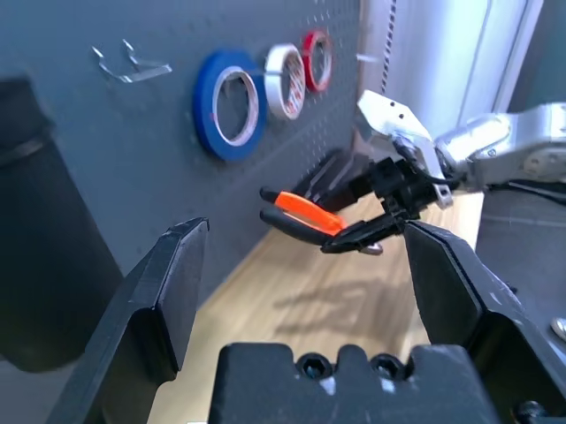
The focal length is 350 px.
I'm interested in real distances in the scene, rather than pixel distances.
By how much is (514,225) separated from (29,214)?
1669 millimetres

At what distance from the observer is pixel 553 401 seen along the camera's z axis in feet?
0.209

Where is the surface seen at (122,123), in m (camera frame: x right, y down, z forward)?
(-0.126, -0.070, 0.277)

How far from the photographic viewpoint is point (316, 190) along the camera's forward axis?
0.587 meters

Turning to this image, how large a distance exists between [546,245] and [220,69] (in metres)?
1.478

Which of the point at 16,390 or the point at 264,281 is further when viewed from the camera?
the point at 264,281

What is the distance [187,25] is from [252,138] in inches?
5.64

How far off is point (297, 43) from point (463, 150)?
11.79 inches

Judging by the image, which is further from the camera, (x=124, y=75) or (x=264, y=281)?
(x=264, y=281)

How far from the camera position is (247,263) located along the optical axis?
1.621ft

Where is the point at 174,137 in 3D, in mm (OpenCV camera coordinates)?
(-100, -70, 329)

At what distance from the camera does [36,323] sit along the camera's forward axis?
0.494 ft

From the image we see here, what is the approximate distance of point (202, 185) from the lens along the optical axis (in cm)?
38.2

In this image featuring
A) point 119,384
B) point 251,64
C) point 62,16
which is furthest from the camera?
point 251,64

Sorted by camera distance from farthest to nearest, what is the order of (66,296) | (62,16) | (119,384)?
(62,16)
(66,296)
(119,384)

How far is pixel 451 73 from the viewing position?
89.7cm

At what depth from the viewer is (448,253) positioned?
0.097 meters

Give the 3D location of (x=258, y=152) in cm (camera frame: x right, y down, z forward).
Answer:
(-2.9, -7.9, 46.5)

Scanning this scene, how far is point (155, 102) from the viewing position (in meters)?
0.301

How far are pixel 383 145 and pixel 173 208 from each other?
21.0 cm

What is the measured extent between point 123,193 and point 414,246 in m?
0.254

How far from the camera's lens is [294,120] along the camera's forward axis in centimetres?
53.6

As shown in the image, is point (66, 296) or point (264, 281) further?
point (264, 281)
